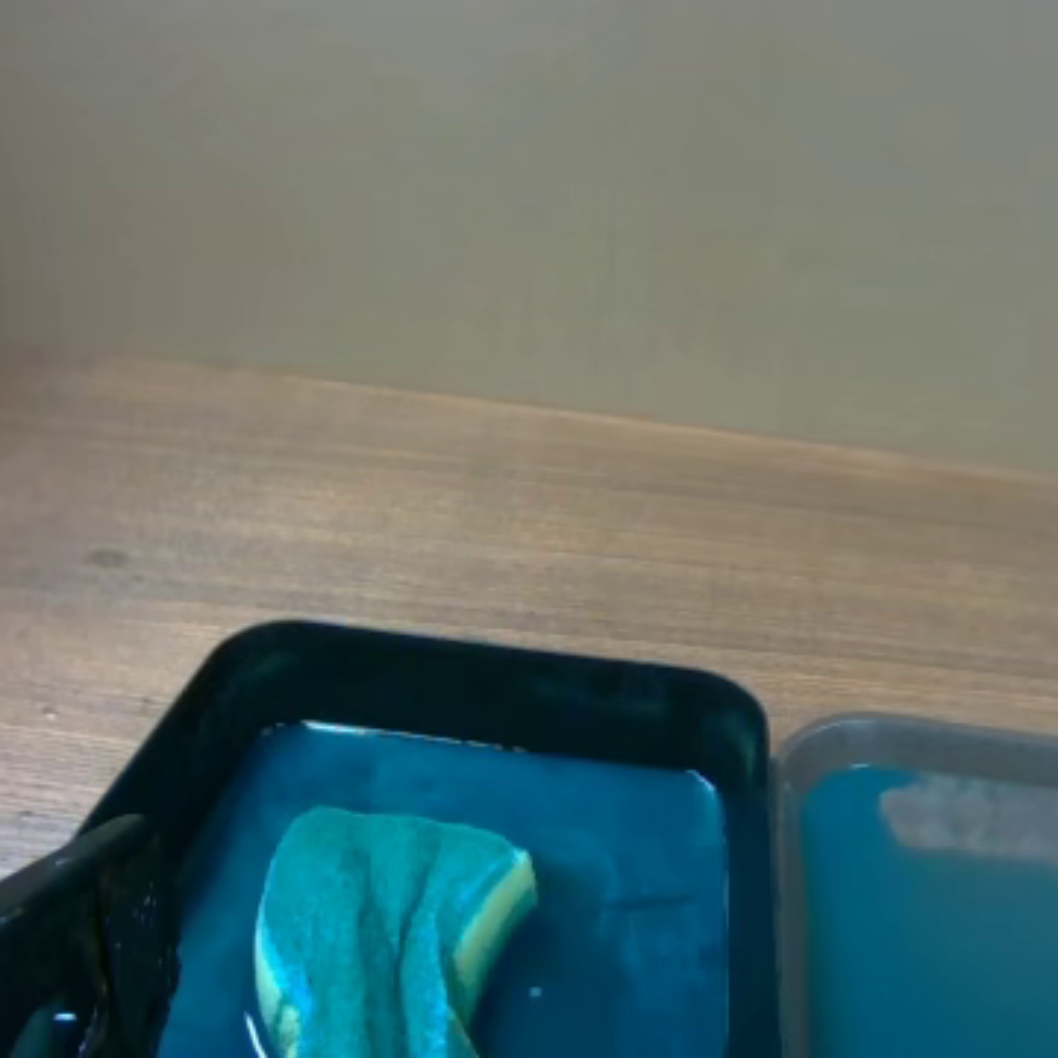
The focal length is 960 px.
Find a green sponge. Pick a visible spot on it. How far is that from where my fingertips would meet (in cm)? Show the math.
Where the fingertips would meet: pixel (645, 869), depth ≈ 9.5 cm
Green sponge: pixel (401, 894), depth ≈ 25.0 cm
Ahead = object depth - fingertip depth = 25.0 - 9.5 = 15.5 cm
Right of the fingertips ≈ -6.6 cm
Down from the fingertips ≈ 6.2 cm
Total distance = √(ahead² + right² + down²) = √(15.5² + (-6.6)² + 6.2²) = 18.0 cm
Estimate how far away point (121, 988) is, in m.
0.09
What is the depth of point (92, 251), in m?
0.58
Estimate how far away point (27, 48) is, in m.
0.52
